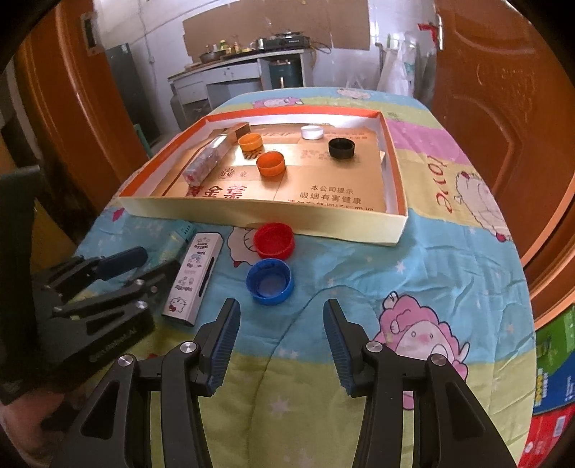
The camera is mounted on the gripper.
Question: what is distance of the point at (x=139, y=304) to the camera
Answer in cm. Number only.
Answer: 10.3

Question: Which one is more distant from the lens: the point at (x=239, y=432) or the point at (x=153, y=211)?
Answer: point at (x=153, y=211)

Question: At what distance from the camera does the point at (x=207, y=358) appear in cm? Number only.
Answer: 7.0

